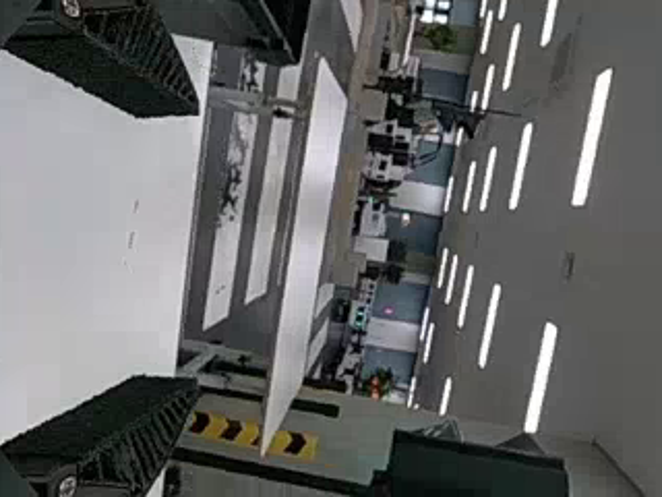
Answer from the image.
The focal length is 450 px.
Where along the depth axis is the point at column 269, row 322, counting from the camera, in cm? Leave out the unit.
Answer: 426.9
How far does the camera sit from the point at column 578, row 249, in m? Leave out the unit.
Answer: 3.983
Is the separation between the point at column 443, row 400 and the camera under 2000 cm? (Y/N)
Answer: Y
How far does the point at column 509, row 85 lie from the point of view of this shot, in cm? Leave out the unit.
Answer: 818.0
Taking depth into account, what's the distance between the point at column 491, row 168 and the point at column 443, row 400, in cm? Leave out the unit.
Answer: 475.7
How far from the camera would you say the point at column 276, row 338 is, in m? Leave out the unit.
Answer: 1.322
